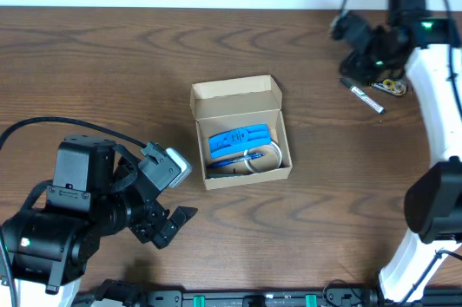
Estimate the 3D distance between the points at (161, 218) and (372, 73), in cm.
46.8
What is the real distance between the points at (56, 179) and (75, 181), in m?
0.022
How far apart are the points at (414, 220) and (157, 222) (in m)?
0.344
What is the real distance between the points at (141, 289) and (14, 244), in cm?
36.0
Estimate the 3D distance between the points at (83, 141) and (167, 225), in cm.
17.1
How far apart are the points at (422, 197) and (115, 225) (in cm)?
39.1
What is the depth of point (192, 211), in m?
0.594
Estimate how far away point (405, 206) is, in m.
0.558
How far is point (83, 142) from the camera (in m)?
0.450
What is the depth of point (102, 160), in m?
0.454
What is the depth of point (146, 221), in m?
0.547
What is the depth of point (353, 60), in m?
0.725
